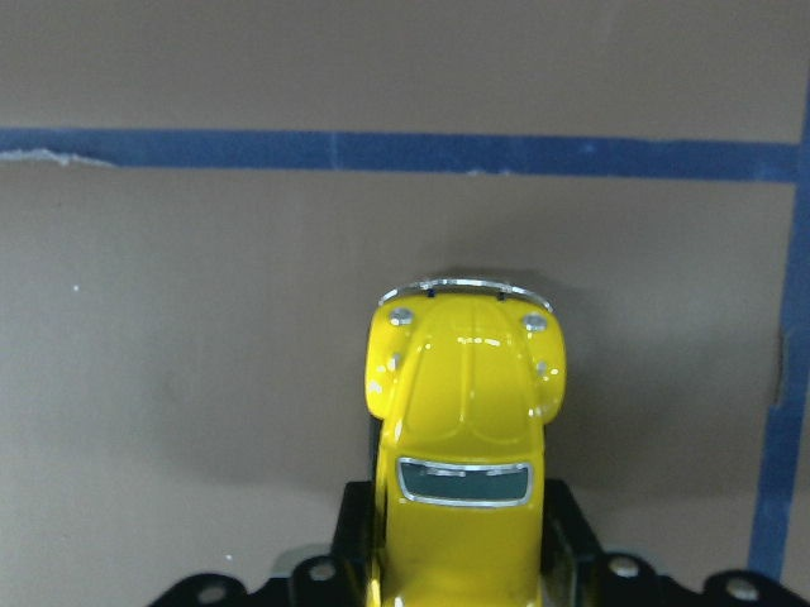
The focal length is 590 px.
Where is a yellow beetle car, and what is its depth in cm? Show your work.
Location: (465, 419)
Edge pixels: (376, 443), (544, 443)
Size in pixels = 544 - 376 = 168 px
Physical size ≈ 3.7 cm
Distance from the camera = focal length · physical size / size in pixels = 590 · 3.7 / 168 = 13.0 cm
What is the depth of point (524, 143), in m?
0.152
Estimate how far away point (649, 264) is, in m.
0.157
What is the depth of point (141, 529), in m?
0.172
